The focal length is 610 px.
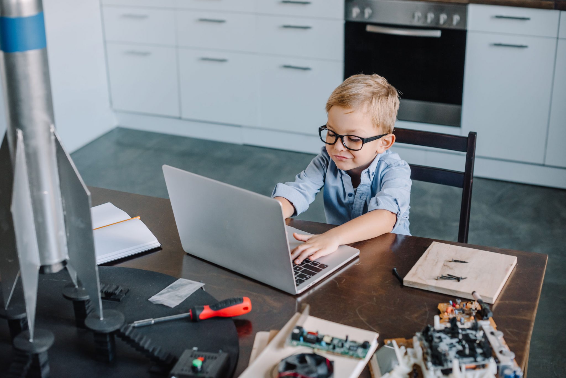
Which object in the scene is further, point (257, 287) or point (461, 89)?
point (461, 89)

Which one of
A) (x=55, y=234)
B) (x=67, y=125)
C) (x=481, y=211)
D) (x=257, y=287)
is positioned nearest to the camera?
(x=55, y=234)

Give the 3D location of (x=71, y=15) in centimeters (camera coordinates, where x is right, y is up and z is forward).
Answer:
(-124, 102, 356)

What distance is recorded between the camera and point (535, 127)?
3105 mm

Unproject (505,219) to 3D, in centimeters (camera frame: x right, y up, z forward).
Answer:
(107, -15, 292)

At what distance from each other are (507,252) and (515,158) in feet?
6.95

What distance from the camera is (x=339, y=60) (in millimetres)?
3373

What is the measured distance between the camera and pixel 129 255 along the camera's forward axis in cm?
126

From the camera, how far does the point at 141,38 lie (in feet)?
12.5

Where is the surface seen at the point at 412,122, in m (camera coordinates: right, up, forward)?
(0.71, 0.36, 3.33)

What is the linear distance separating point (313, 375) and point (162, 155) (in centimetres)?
301

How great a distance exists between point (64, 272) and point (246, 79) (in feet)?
8.60

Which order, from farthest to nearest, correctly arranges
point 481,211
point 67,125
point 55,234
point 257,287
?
point 67,125, point 481,211, point 257,287, point 55,234

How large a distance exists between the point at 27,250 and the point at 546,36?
2776 millimetres

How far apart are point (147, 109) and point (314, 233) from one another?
9.43 ft

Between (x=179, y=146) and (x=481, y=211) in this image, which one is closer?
(x=481, y=211)

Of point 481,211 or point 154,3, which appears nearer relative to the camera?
point 481,211

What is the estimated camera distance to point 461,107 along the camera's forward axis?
3.21m

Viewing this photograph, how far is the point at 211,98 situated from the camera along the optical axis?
3.78m

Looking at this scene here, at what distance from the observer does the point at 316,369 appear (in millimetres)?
813

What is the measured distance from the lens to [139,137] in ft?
13.0

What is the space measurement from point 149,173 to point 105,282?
92.5 inches

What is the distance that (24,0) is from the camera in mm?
765
